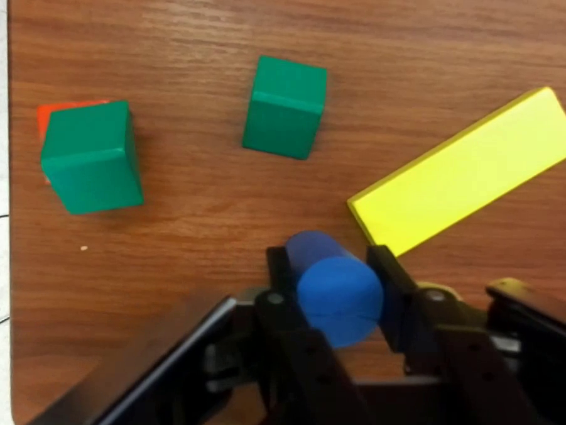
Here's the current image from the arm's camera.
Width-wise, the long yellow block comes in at 3.2 cm.
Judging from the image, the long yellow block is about 9.4 cm long.
